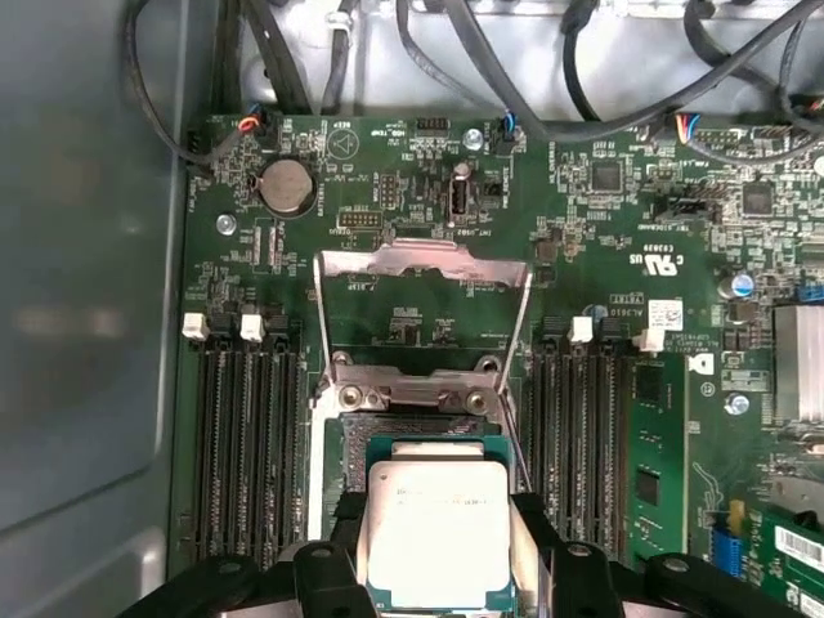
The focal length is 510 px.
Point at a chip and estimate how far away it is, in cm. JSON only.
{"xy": [756, 196], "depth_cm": 19.4}
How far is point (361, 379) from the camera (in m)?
0.188
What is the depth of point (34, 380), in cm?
12.5
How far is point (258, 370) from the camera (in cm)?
19.0
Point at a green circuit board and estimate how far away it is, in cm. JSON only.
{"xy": [631, 228], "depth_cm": 19.5}
